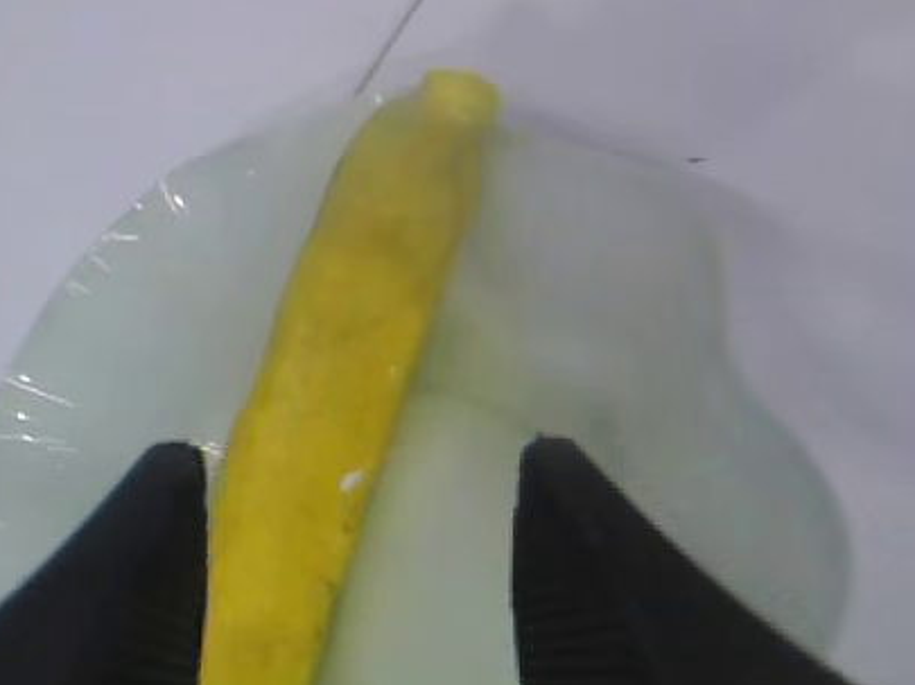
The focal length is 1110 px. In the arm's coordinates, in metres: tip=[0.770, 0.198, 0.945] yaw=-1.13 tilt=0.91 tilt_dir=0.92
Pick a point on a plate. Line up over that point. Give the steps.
Plate: at (631, 335)
Going straight down, the gripper lands at: (716, 625)
Gap right in the image ~ -0.011 m
Gap up in the image ~ 0.067 m
Image right, in the arm's axes = (cos(yaw), sin(yaw)) = (cos(-1.13), sin(-1.13)) = (0.427, -0.904)
Image up, in the arm's axes = (-sin(yaw), cos(yaw)) = (0.904, 0.427)
Move = gap right * image right + gap up * image up = -0.011 * (0.427, -0.904) + 0.067 * (0.904, 0.427) = (0.056, 0.039) m
Target = tip + move = (0.770, 0.198) + (0.056, 0.039) = (0.826, 0.237) m
Length of the move = sqrt(0.056**2 + 0.039**2) = 0.068 m
Lined up before moving (within 0.02 m)? 0.068 >= 0.02, so no
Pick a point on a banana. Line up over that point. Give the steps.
Banana: at (360, 290)
Going straight down, the gripper lands at: (716, 625)
Gap right in the image ~ -0.063 m
Gap up in the image ~ 0.074 m
Image right, in the arm's axes = (cos(yaw), sin(yaw)) = (cos(-1.13), sin(-1.13)) = (0.427, -0.904)
Image up, in the arm's axes = (-sin(yaw), cos(yaw)) = (0.904, 0.427)
Move = gap right * image right + gap up * image up = -0.063 * (0.427, -0.904) + 0.074 * (0.904, 0.427) = (0.040, 0.089) m
Target = tip + move = (0.770, 0.198) + (0.040, 0.089) = (0.810, 0.287) m
Length of the move = sqrt(0.040**2 + 0.089**2) = 0.098 m
Lined up before moving (within 0.02 m)? 0.098 >= 0.02, so no
